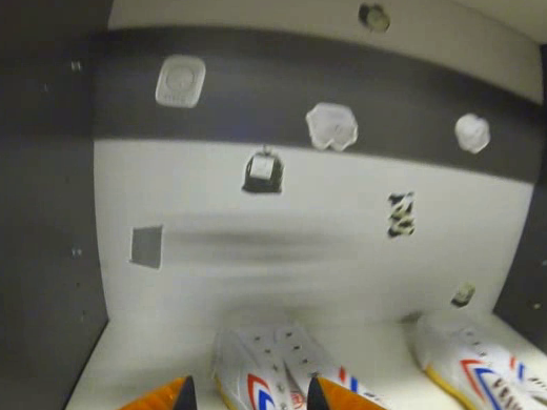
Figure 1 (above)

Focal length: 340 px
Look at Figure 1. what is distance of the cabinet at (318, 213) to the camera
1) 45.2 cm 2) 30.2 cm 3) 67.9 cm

2

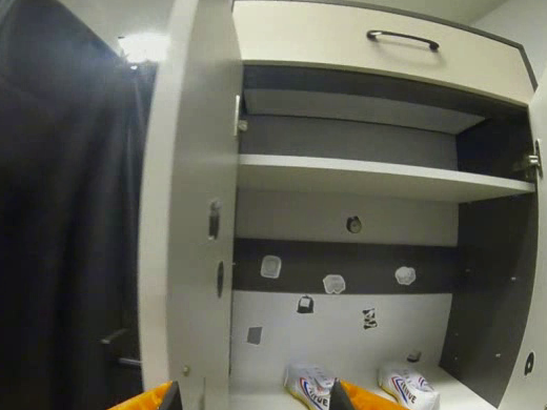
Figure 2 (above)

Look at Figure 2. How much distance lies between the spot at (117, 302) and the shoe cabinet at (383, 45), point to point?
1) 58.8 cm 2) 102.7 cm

2

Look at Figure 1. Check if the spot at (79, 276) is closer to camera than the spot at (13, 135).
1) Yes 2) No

2

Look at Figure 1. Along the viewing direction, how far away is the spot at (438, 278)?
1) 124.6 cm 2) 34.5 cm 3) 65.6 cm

2

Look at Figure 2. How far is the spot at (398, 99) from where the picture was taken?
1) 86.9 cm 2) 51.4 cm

2

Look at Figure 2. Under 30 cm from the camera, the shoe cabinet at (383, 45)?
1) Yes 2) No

2

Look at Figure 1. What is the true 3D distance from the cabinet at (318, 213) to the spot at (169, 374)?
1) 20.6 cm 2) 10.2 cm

1

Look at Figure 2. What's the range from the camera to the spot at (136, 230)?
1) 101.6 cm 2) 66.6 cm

1

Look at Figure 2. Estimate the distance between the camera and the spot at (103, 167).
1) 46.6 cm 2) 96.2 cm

2

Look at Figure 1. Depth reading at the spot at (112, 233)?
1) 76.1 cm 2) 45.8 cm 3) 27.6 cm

3

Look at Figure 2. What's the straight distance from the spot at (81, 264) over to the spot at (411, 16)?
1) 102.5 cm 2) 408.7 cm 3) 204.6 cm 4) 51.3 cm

1

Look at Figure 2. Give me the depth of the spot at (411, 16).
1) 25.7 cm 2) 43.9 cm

2

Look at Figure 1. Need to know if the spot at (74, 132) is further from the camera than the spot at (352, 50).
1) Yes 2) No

2

